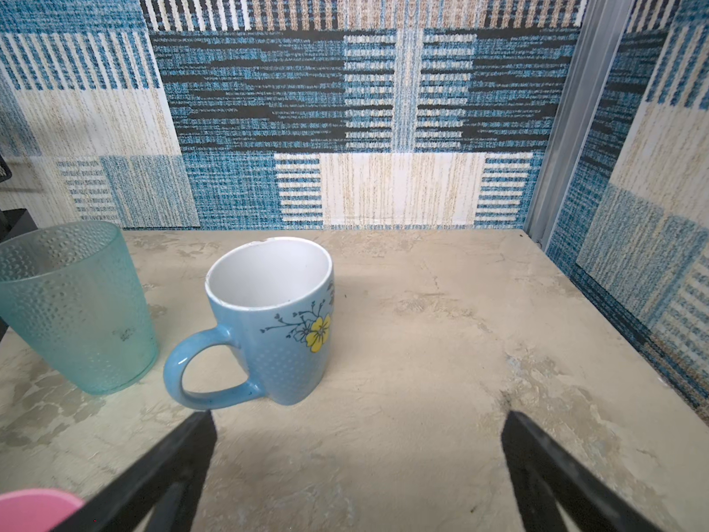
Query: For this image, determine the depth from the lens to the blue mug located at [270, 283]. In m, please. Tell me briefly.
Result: Depth: 0.248 m.
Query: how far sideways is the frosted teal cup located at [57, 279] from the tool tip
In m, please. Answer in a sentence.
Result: It comes to 0.189 m to the left.
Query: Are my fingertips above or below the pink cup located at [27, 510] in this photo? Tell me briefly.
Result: In the photo, the fingertips are above the pink cup located at [27, 510].
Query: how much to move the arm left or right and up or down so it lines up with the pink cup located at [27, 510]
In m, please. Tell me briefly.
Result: 0.128 m to the left and 0.043 m down.
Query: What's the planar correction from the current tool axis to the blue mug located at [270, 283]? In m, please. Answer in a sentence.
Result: It's 0.075 m to the left and 0.037 m down in the gripper's frame.
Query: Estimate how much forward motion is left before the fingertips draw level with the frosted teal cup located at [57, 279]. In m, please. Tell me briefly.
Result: Looks like 0.098 m.
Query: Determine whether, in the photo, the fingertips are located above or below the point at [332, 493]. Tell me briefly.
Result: The fingertips appear above the point at [332, 493] in the photo.
